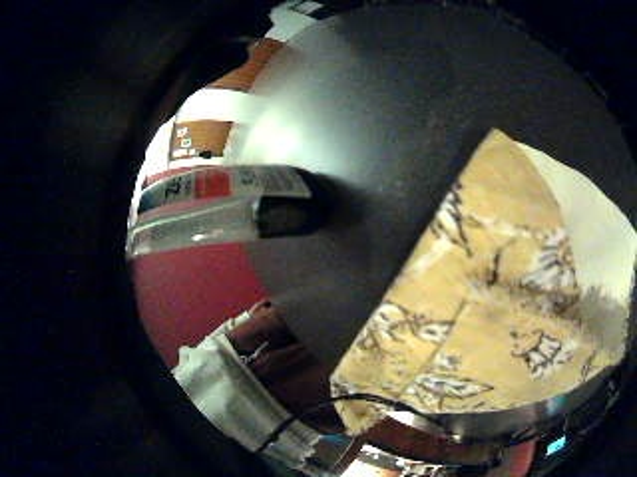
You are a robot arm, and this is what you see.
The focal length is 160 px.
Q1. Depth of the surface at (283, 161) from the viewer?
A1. 8 inches

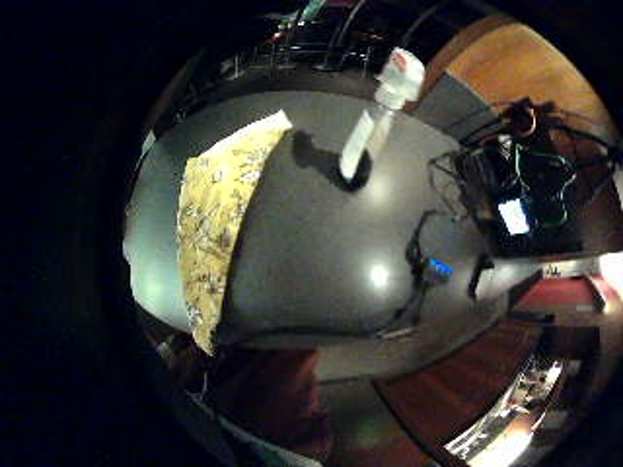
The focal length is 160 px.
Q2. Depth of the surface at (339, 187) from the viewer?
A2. 11 inches

